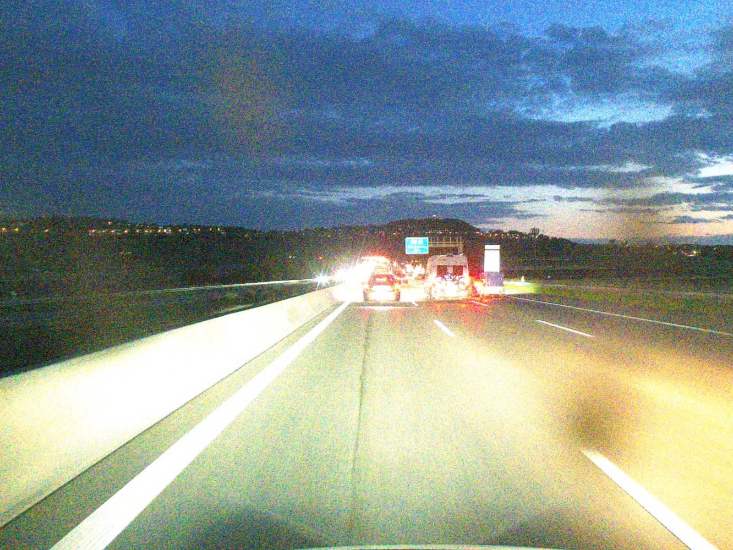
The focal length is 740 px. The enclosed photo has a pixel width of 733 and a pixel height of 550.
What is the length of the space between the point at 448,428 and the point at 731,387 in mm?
4694

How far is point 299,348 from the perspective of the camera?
1509 cm

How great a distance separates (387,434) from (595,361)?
271 inches

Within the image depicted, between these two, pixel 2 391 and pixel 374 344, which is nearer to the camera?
pixel 2 391

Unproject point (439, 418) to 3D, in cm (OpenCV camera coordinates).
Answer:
(78, 146, 790)

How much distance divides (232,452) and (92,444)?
43.7 inches

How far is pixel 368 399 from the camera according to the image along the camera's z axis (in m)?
9.00

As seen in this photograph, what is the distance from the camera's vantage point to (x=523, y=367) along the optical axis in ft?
39.3

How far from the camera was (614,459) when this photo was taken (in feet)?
20.0

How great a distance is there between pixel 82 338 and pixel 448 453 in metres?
4.92

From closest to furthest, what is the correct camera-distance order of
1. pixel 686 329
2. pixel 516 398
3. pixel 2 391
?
pixel 2 391
pixel 516 398
pixel 686 329

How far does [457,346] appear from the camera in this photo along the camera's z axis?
1546cm

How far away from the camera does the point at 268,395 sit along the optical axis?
929cm

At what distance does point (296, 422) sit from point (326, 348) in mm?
7353

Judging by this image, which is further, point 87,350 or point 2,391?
point 87,350

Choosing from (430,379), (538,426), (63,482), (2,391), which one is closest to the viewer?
(2,391)

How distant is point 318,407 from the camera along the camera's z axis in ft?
27.8

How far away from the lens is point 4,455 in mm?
4841

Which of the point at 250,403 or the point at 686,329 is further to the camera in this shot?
the point at 686,329

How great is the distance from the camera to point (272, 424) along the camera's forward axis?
7531mm

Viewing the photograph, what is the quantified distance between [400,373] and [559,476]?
19.2 ft

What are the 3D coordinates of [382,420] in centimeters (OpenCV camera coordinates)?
(17, 145, 778)

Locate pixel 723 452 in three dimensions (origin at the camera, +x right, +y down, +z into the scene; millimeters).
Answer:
(3083, 1457, 6268)
